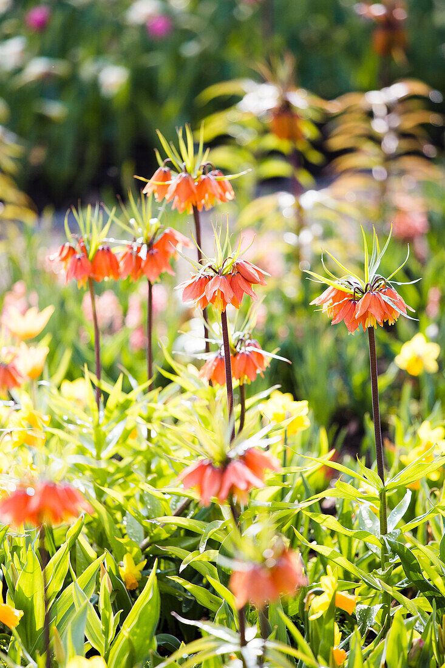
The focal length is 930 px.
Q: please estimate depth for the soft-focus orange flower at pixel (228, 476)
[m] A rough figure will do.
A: 1.2 m
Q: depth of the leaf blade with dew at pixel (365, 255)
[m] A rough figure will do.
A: 1.4 m
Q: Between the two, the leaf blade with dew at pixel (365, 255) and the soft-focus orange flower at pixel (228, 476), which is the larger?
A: The soft-focus orange flower
